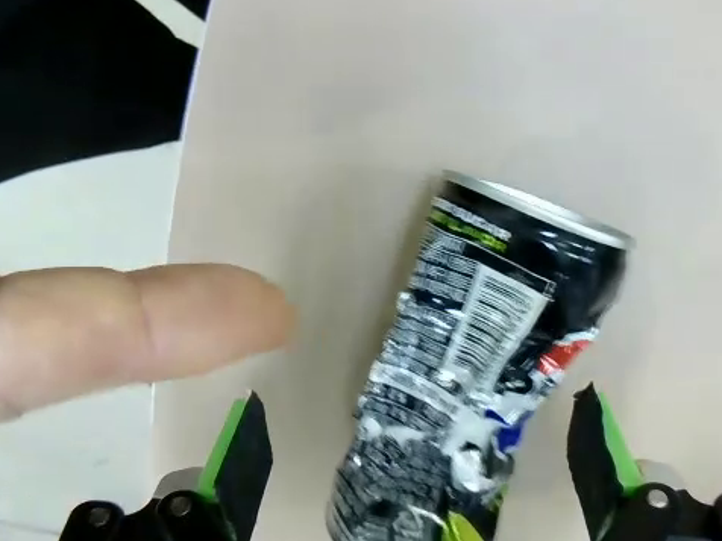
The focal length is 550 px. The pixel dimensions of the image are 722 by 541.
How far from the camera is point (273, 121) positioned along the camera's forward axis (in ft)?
0.51

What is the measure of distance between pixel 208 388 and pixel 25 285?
101mm

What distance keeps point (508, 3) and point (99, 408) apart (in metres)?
1.35

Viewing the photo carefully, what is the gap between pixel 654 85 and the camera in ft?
0.46

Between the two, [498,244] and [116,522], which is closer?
[116,522]

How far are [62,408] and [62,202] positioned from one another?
537 millimetres

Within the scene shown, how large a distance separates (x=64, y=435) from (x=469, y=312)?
4.832 ft

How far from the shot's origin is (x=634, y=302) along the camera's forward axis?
0.505ft

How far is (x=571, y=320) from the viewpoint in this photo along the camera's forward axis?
115 millimetres

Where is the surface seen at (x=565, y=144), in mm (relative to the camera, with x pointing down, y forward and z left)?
(-36, 147, -58)

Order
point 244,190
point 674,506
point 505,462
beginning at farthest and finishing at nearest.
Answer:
1. point 244,190
2. point 505,462
3. point 674,506

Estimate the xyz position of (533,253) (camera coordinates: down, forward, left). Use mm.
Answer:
(-3, 110, -36)

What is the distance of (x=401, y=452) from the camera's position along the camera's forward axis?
0.420 feet

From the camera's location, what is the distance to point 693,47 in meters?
0.14

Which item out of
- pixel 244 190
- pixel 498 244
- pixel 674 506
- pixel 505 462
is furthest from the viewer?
pixel 244 190

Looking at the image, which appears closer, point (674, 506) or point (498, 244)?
point (674, 506)

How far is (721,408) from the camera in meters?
0.16

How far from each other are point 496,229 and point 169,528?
0.287 feet

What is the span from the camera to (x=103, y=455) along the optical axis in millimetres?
1261

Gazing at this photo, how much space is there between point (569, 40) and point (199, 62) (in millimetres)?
110

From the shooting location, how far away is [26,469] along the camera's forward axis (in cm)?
132.3

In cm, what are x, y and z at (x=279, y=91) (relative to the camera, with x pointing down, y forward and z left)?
(-5.2, 15.4, 2.4)
